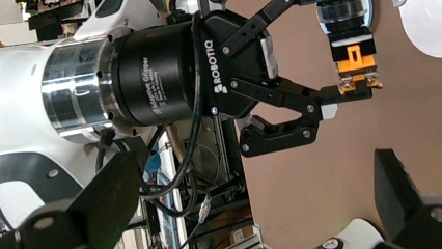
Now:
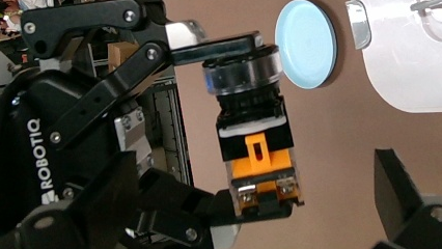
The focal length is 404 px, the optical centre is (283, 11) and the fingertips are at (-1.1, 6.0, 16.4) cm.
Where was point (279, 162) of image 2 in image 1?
[367, 62]
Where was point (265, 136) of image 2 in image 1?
[359, 47]
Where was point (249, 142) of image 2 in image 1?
[349, 50]
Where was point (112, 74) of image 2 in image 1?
[261, 11]
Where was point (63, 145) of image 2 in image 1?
[230, 55]
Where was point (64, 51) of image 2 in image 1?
out of view
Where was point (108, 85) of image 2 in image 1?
[260, 18]
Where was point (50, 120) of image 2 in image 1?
[219, 41]
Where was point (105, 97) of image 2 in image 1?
[259, 24]
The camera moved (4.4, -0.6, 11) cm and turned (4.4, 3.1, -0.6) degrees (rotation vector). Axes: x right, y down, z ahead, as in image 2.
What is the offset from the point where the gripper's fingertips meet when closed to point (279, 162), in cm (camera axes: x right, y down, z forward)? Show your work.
Same point in image 1: (367, 62)
Lens distortion: small
Corrected for the turn = (367, 62) rotated by (-4.4, -3.1, 0.6) degrees = (345, 94)
Parallax in y = 94 - 162 = -68 px
Pixels from centre = 94 - 11 = 83 px
Depth = (focal length * move down - pixels from centre * move ahead) / parallax = (404 * (-0.6) - 83 * 11) / (-68) = (-242.4 - 913) / (-68) = -1155.4 / (-68) = 17.0 cm
Right of the camera = (x - centre x) * depth / focal length = (279 - 283) * 17.0 / 404 = -0.2 cm
Down from the camera = (y - centre y) * depth / focal length = (162 - 11) * 17.0 / 404 = 6.4 cm
Offset = (right, down, depth) - fingertips = (-0.2, 6.4, 17.0) - (-1.1, 6.0, 16.4) = (0.9, 0.4, 0.6) cm
Between the fingers? maybe
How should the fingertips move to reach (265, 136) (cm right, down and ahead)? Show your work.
Same point in image 1: (359, 47)
Lens distortion: small
Corrected for the turn = (359, 47) rotated by (-4.4, -3.1, 0.6) degrees = (337, 79)
Parallax in x = 337 - 265 = 72 px
Pixels from centre = 337 - 283 = 54 px
Depth = (focal length * move right - pixels from centre * move ahead) / parallax = (404 * 4.4 - 54 * 11) / 72 = (1777.6 - 594) / 72 = 1183.6 / 72 = 16.4 cm
Right of the camera = (x - centre x) * depth / focal length = (265 - 283) * 16.4 / 404 = -0.7 cm
Down from the camera = (y - centre y) * depth / focal length = (136 - 11) * 16.4 / 404 = 5.1 cm
Offset = (right, down, depth) - fingertips = (-0.7, 5.1, 16.4) - (-1.1, 6.0, 16.4) = (0.4, -0.9, 0.0) cm
Between the fingers? yes
